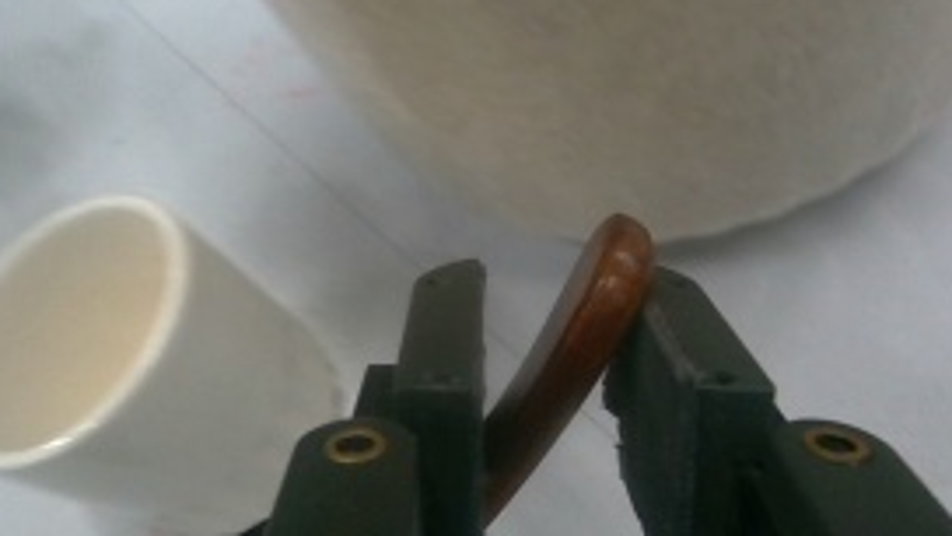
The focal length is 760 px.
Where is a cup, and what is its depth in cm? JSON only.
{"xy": [134, 387], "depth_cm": 14.1}
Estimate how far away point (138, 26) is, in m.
0.343
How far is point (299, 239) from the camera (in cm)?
24.3
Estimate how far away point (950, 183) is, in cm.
17.5
